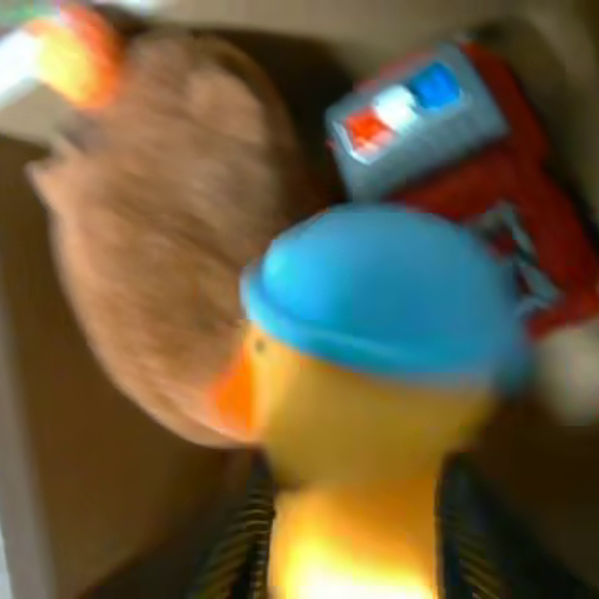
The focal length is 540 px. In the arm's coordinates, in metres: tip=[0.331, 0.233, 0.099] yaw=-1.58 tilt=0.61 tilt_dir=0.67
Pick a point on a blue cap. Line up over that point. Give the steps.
Blue cap: at (378, 360)
Spot straight below the gripper: (346, 495)
Offset right in the image ≈ 0.007 m
Offset up in the image ≈ 0.024 m
Image right, in the arm's axes = (cos(yaw), sin(yaw)) = (cos(-1.58), sin(-1.58)) = (-0.009, -1.000)
Image up, in the arm's axes = (-sin(yaw), cos(yaw)) = (1.000, -0.009)
Move = offset right × image right + offset up × image up = 0.007 × (-0.009, -1.000) + 0.024 × (1.000, -0.009) = (0.024, -0.007) m
Target = tip + move = (0.331, 0.233) + (0.024, -0.007) = (0.355, 0.226) m
Distance to move = √(0.024² + (-0.007)²) = 0.025 m
Already lined up (within 0.02 m)? 0.025 ≥ 0.02, so no
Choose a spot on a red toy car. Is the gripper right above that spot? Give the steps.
Red toy car: at (496, 183)
Spot straight below the gripper: (346, 495)
Offset right in the image ≈ 0.020 m
Offset up in the image ≈ 0.062 m
Image right, in the arm's axes = (cos(yaw), sin(yaw)) = (cos(-1.58), sin(-1.58)) = (-0.009, -1.000)
Image up, in the arm's axes = (-sin(yaw), cos(yaw)) = (1.000, -0.009)
Move = offset right × image right + offset up × image up = 0.020 × (-0.009, -1.000) + 0.062 × (1.000, -0.009) = (0.062, -0.021) m
Target = tip + move = (0.331, 0.233) + (0.062, -0.021) = (0.393, 0.212) m
Distance to move = √(0.062² + (-0.021)²) = 0.065 m
Lined up (within 0.02 m)? 0.065 ≥ 0.02, so no
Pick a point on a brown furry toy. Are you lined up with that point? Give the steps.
Brown furry toy: at (147, 268)
Spot straight below the gripper: (346, 495)
Offset right in the image ≈ -0.053 m
Offset up in the image ≈ 0.043 m
Image right, in the arm's axes = (cos(yaw), sin(yaw)) = (cos(-1.58), sin(-1.58)) = (-0.009, -1.000)
Image up, in the arm's axes = (-sin(yaw), cos(yaw)) = (1.000, -0.009)
Move = offset right × image right + offset up × image up = -0.053 × (-0.009, -1.000) + 0.043 × (1.000, -0.009) = (0.043, 0.053) m
Target = tip + move = (0.331, 0.233) + (0.043, 0.053) = (0.374, 0.286) m
Distance to move = √(0.043² + 0.053²) = 0.068 m
Lined up (within 0.02 m)? 0.068 ≥ 0.02, so no
